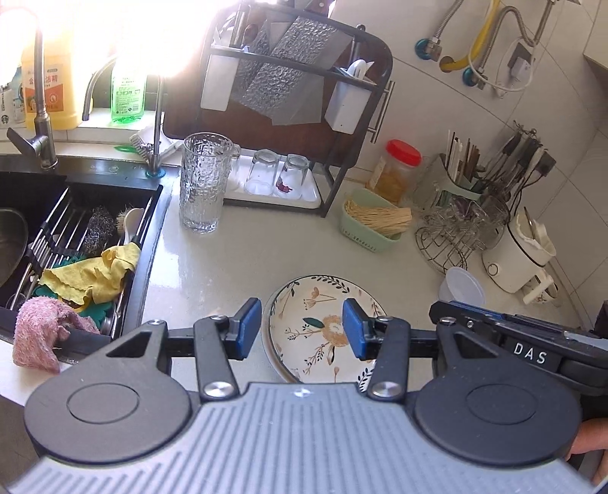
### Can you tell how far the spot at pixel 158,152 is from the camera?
approx. 52.0 centimeters

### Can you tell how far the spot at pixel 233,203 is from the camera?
approx. 55.3 centimeters

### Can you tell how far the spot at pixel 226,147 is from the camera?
approx. 43.0 centimeters

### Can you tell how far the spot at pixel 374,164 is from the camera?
approx. 73.7 centimeters

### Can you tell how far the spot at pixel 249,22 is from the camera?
approx. 32.7 centimeters

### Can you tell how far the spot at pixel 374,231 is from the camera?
approx. 52.9 centimeters

